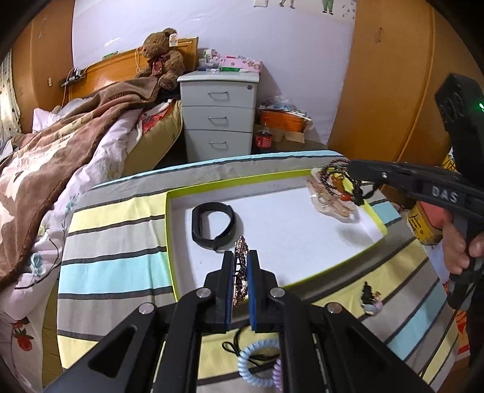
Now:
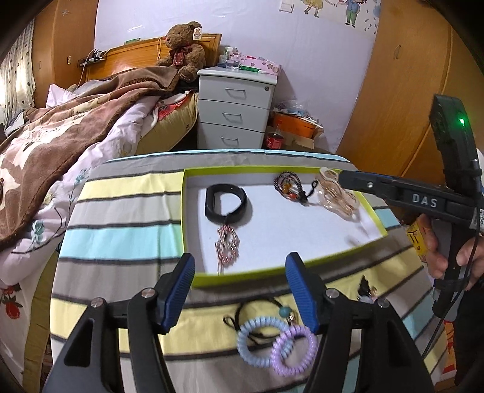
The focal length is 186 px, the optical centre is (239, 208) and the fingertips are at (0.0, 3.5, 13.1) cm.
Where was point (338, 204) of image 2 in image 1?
[333, 207]
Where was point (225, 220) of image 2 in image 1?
[213, 244]
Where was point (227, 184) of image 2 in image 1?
[213, 202]
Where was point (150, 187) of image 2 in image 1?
[136, 213]
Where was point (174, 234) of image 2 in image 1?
[164, 262]
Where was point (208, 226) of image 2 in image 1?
[198, 250]
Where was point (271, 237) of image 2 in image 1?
[264, 254]
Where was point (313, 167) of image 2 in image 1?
[303, 170]
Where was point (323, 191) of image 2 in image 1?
[317, 194]
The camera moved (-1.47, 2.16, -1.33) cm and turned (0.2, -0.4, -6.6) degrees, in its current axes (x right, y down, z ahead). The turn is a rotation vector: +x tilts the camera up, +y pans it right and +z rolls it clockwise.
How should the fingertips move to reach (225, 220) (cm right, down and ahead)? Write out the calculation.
Same point in image 1: (213, 244)
Lens distortion: too large to triangulate
Depth by eye: about 21.5 cm
Right of the camera = (x - centre x) * depth / focal length = (225 - 239) * 21.5 / 186 = -1.6 cm
Down from the camera = (y - centre y) * depth / focal length = (220 - 208) * 21.5 / 186 = 1.4 cm
From the fingertips = (right, down, depth) - fingertips = (-1.6, 1.4, 21.5) - (0.0, 3.5, 13.1) = (-1.6, -2.1, 8.4) cm
Between the fingers? no
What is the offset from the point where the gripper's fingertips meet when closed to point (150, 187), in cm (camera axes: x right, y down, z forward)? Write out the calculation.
Same point in image 1: (136, 213)
Lens distortion: significant, but it mostly cancels in the depth
Corrected for the turn = (136, 213) rotated by (-0.2, 0.4, 6.6) degrees = (138, 202)
Parallax in y = 202 - 187 = 15 px
Pixels from centre = 202 - 208 = -6 px
Depth = (focal length * move down - pixels from centre * move ahead) / parallax = (186 * 2.16 - (-6) * (-1.33)) / 15 = (401.76 - 7.98) / 15 = 393.78 / 15 = 26.3 cm
Right of the camera: about -13.7 cm
Down from the camera: about -3.2 cm
From the fingertips = (right, down, depth) - fingertips = (-13.7, -3.2, 26.3) - (0.0, 3.5, 13.1) = (-13.7, -6.7, 13.2) cm
Between the fingers? no
